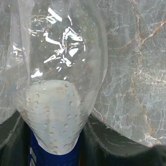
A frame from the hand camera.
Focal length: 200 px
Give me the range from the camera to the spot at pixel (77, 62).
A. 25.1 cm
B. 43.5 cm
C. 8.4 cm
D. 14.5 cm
C
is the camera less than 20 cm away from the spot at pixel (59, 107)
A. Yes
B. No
A
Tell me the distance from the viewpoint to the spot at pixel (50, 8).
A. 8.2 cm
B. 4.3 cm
A
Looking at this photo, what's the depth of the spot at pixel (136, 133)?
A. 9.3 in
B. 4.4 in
A
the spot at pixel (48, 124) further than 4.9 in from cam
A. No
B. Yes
A
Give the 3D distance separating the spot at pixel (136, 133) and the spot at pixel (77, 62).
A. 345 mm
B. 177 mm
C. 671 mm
B
